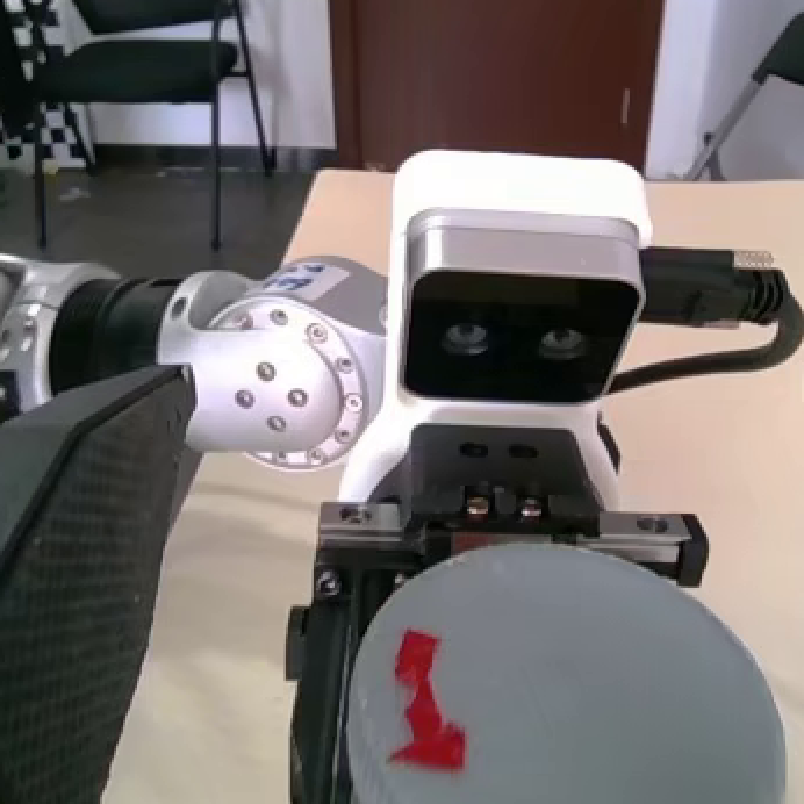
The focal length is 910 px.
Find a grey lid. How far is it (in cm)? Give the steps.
Position in the image: (619, 716)
Opposite edges: (349, 714), (777, 714)
Apparent size = 777 − 349 = 428 px
Physical size ≈ 4.4 cm
Distance = focal length × physical size ÷ apparent size = 910 × 4.4 ÷ 428 = 9.4 cm
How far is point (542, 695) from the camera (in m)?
0.09
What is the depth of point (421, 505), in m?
0.16
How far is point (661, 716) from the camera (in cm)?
8.9
